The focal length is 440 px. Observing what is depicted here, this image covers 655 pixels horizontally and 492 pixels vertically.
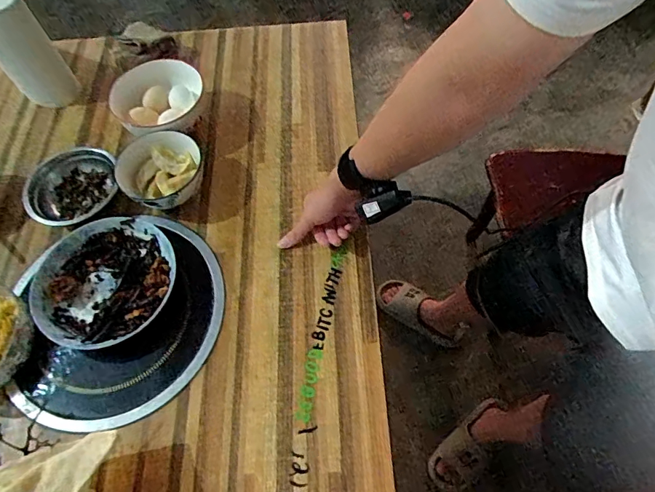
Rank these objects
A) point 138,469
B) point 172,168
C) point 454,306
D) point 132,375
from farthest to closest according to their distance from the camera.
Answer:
point 454,306
point 172,168
point 132,375
point 138,469

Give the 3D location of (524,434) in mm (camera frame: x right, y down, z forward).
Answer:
(499, 479, 1113)

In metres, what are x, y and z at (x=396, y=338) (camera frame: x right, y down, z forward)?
(0.211, 0.284, 1.344)

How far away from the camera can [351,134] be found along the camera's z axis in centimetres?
75.7

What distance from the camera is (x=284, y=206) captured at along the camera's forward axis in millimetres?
692

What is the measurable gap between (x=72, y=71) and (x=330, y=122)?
509mm

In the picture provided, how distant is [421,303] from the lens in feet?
4.294

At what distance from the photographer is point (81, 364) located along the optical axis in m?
0.602

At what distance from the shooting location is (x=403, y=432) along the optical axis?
1279 millimetres

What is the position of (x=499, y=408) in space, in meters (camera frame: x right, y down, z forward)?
(0.466, 0.440, 1.188)

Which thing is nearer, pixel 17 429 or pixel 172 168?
pixel 17 429

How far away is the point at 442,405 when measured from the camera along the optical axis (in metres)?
1.304

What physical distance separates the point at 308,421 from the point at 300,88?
22.93 inches

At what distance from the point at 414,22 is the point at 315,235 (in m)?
1.840

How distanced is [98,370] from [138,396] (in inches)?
3.06

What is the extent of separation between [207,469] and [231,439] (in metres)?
0.042

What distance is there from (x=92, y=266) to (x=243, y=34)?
1.745ft

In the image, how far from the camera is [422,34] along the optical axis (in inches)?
85.92

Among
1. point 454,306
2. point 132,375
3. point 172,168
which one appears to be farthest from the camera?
point 454,306

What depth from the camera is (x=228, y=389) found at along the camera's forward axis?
0.567 m

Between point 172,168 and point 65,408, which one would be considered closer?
point 65,408

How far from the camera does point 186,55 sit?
2.889 feet
